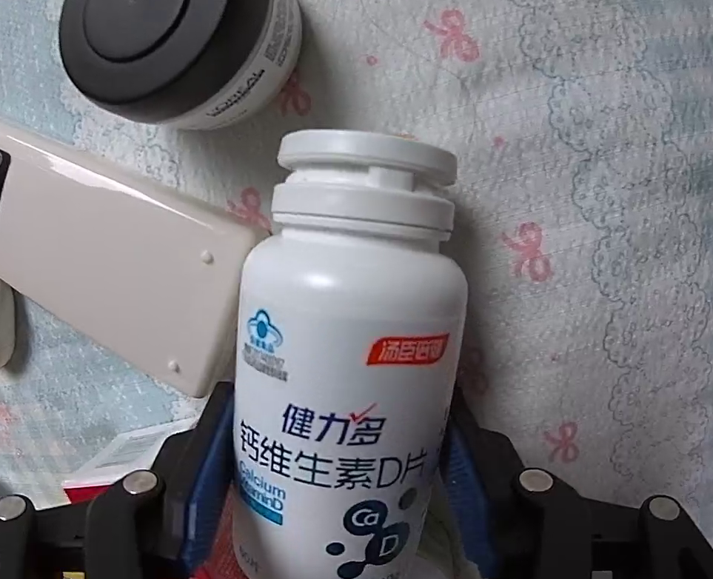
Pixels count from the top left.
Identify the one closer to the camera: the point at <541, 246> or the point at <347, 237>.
the point at <347, 237>
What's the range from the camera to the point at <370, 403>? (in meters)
0.076 m
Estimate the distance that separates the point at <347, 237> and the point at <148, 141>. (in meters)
0.079 m
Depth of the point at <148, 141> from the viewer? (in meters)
0.117 m
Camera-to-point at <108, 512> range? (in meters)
0.062 m
